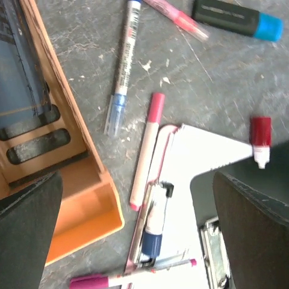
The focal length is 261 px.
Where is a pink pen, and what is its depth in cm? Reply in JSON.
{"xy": [147, 151], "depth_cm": 26.6}
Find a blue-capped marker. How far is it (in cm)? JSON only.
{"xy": [155, 223], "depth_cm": 26.7}
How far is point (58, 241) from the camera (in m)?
0.240
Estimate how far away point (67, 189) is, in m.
0.187
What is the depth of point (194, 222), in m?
0.301
